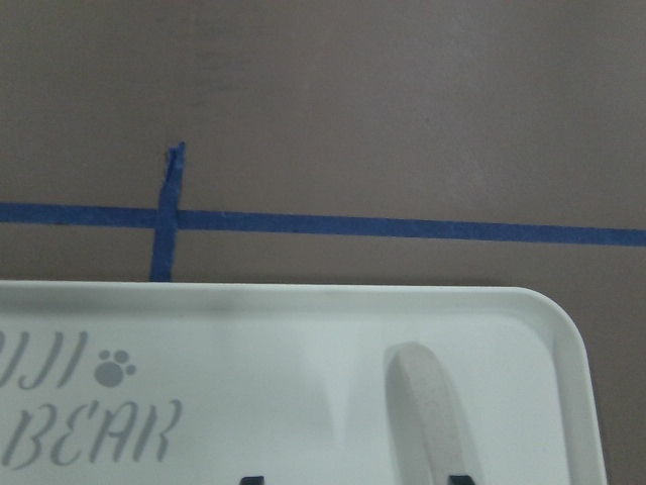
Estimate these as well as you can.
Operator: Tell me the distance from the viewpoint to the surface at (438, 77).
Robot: Roughly 270mm from the viewpoint.
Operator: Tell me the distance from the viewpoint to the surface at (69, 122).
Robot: Roughly 228mm from the viewpoint.
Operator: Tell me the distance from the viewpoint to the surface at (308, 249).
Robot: Roughly 228mm from the viewpoint.
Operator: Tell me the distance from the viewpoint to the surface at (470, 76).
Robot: Roughly 274mm from the viewpoint.
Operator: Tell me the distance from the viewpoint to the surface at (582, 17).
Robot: Roughly 304mm from the viewpoint.
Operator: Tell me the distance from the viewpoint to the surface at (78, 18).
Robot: Roughly 246mm from the viewpoint.
